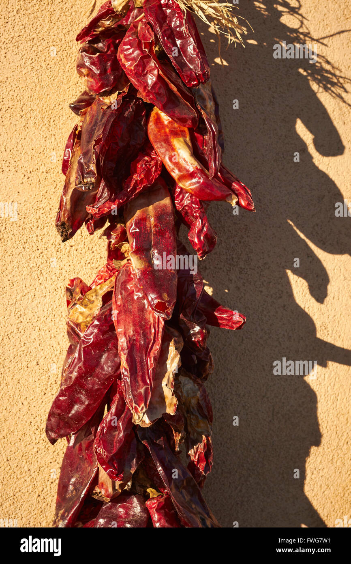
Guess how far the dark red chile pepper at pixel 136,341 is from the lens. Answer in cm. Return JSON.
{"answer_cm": 56.3}

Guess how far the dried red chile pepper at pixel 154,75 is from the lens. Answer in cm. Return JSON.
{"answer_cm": 55.0}

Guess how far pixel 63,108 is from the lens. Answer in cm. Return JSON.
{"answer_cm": 66.1}

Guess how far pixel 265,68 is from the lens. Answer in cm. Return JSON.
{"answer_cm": 69.3}

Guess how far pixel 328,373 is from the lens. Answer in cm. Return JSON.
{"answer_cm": 70.9}

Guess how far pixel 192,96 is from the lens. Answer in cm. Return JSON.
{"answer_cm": 56.0}

